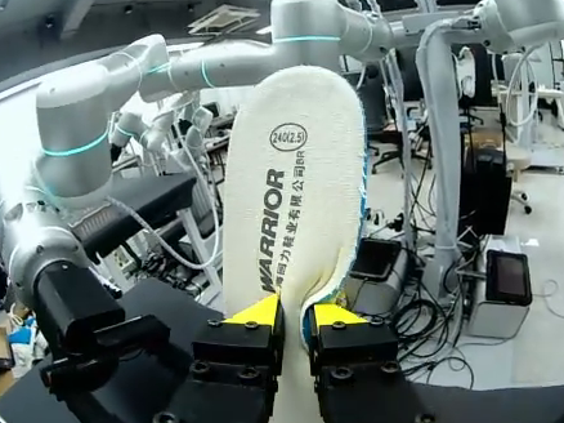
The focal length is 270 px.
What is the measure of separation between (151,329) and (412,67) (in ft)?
5.336

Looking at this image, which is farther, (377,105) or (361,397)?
(377,105)

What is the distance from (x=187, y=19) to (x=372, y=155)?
413.2cm

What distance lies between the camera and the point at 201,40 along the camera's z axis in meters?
4.512

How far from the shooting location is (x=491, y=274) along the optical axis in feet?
2.534

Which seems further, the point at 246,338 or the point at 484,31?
the point at 484,31

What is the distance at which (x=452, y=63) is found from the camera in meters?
0.618

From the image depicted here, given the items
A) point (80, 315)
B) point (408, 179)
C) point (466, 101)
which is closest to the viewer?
point (80, 315)

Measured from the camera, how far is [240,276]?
12.0cm

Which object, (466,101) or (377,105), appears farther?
(377,105)

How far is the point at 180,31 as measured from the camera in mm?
3940

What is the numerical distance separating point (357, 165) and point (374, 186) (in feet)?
8.422

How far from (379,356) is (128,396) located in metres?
0.421

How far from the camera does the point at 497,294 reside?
69.4 centimetres

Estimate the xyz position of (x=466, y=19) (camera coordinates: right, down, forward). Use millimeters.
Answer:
(452, -471, 429)

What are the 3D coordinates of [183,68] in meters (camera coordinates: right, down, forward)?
(-0.167, -0.234, 0.388)

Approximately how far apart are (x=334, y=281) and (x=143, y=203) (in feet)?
4.145

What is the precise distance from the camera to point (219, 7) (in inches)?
133.65

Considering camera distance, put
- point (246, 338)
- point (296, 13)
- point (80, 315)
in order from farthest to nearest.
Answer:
1. point (296, 13)
2. point (80, 315)
3. point (246, 338)

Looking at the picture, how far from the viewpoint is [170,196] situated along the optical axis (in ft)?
4.143

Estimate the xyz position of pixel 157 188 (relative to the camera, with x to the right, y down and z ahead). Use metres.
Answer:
(-0.658, -0.113, 1.333)

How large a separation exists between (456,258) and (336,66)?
900 mm

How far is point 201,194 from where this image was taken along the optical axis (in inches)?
74.15
